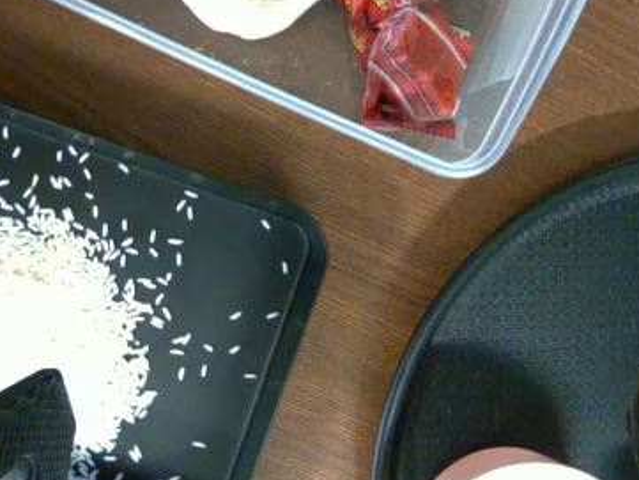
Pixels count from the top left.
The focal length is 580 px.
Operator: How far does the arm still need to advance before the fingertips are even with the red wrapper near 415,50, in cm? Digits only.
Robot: 18.7
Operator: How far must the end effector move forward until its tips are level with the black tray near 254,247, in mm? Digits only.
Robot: 191
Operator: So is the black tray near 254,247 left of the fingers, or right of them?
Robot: left
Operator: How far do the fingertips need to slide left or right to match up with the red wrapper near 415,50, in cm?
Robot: right: 2.7
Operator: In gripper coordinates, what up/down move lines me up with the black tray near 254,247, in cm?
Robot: down: 8.7
